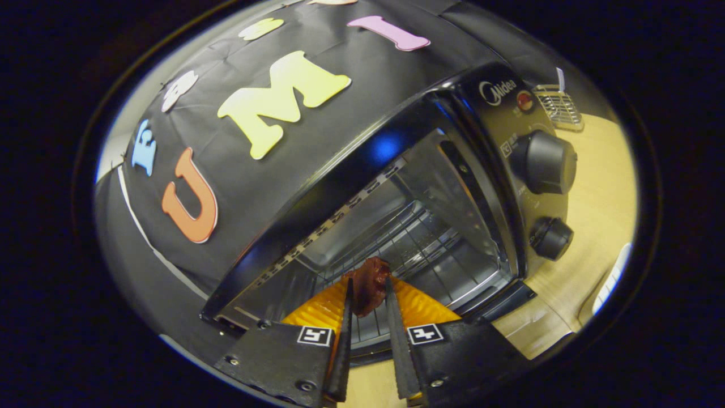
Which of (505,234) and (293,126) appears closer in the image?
(505,234)

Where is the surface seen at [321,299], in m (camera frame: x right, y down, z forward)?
(-0.028, 0.068, 0.103)

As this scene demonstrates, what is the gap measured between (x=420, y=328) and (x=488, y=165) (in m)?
0.092

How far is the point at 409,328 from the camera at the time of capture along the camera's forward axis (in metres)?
0.067

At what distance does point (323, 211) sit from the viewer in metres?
0.084

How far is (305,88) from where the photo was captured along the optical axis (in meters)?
0.359

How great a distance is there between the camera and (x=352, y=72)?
35.1 centimetres

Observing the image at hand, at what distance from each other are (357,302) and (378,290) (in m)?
0.021

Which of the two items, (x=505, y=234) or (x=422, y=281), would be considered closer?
(x=505, y=234)

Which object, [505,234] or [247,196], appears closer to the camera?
[505,234]

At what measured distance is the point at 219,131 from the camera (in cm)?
35.0

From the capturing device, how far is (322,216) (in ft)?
0.281

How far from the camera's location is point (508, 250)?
9.8 cm

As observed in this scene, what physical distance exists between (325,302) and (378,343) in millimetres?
106

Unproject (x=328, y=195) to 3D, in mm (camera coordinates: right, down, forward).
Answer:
(-16, -7, 81)

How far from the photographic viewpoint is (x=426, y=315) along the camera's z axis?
0.267ft

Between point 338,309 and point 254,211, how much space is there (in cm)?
42.7

